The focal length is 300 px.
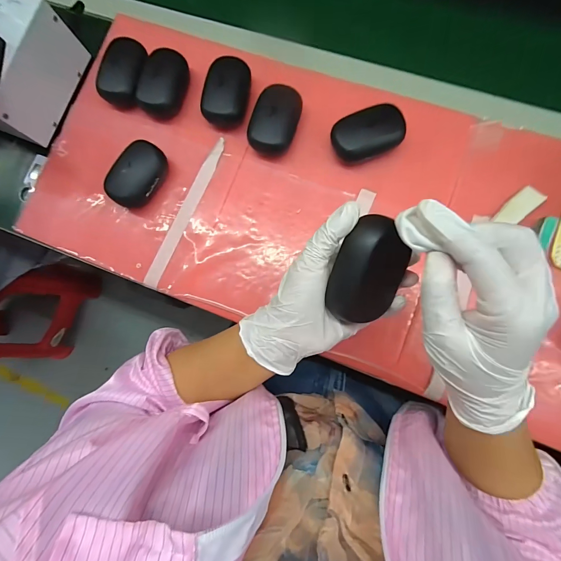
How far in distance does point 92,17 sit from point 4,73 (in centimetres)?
16.4

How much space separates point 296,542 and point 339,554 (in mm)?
27

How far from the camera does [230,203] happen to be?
1.269 ft

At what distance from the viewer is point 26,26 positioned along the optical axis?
0.351 metres

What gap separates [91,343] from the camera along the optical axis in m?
1.232

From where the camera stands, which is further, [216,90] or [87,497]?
[216,90]

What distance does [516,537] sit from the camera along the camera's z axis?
9.51 inches

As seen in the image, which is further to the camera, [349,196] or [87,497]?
[349,196]

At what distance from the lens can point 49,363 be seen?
116.4cm

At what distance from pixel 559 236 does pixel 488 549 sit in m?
0.327

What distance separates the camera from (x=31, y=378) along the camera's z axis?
120.5 centimetres

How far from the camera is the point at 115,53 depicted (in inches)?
15.38

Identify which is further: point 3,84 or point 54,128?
point 54,128

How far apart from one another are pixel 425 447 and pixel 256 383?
158 millimetres

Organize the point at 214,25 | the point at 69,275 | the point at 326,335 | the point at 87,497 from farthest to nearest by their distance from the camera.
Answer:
the point at 69,275, the point at 214,25, the point at 326,335, the point at 87,497

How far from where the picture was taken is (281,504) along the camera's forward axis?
0.596 ft

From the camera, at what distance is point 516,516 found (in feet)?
0.784

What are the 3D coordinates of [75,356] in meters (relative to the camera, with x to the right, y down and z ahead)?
(-0.824, 0.304, 1.198)

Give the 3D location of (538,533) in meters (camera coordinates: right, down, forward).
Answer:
(0.211, 0.208, 0.244)

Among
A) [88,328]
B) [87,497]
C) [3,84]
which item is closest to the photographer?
[87,497]

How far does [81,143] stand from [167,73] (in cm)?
15.6

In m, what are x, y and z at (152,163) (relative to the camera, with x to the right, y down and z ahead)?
(-0.161, -0.147, 0.373)

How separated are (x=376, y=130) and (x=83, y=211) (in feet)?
1.277
